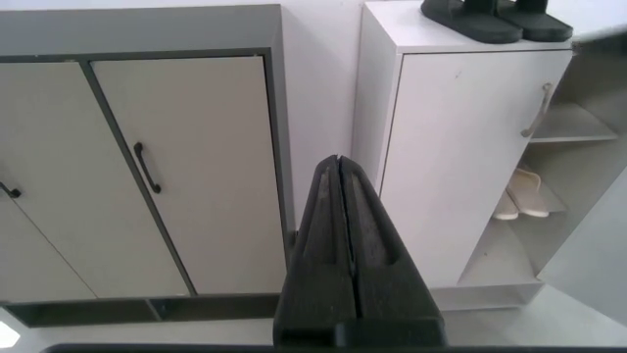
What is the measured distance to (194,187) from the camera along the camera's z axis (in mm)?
630

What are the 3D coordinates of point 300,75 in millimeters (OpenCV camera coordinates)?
(-32, -269, 813)

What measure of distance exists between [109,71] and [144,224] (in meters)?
0.332

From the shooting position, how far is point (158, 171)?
60.3 centimetres

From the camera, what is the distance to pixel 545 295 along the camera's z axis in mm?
1039

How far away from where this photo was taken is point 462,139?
0.589m

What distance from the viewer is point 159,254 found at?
2.475ft

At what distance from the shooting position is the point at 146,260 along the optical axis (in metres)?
0.766

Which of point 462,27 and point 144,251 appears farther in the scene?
point 144,251

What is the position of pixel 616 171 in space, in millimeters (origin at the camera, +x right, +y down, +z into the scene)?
(647, -21, 674)

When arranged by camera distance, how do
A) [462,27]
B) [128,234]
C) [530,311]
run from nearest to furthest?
[462,27], [128,234], [530,311]

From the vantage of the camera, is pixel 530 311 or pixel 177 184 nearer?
pixel 177 184

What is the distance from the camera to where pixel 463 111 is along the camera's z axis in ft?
1.824

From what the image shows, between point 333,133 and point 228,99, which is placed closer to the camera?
point 228,99

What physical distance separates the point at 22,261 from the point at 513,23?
114.0cm

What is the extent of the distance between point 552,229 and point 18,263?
1353mm

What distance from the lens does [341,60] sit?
79.5 centimetres

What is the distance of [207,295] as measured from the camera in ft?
2.864

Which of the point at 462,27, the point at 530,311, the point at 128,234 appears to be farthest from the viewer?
the point at 530,311

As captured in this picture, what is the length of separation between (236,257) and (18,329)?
30.73 inches

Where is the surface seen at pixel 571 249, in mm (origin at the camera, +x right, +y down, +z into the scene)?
(653, 173, 797)

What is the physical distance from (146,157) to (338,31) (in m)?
0.508

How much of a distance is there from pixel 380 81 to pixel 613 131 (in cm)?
53.9
